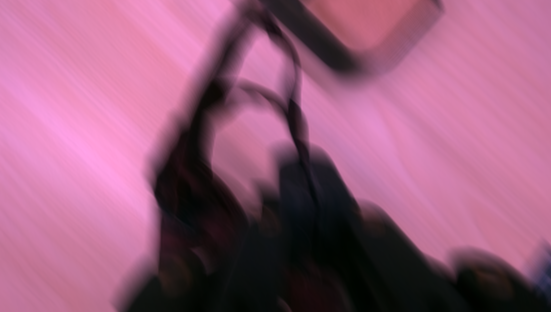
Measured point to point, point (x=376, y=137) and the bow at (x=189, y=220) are 12.8 centimetres apart.
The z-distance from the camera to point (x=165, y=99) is 17.6 centimetres.
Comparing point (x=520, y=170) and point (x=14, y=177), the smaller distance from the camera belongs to point (x=14, y=177).
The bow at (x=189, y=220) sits 16.6 centimetres from the camera.
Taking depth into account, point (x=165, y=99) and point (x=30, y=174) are 9.0 centimetres apart.
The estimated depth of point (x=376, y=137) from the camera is 18.4 centimetres.
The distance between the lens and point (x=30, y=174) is 16.5 centimetres.
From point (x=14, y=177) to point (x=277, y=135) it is 15.7 centimetres.
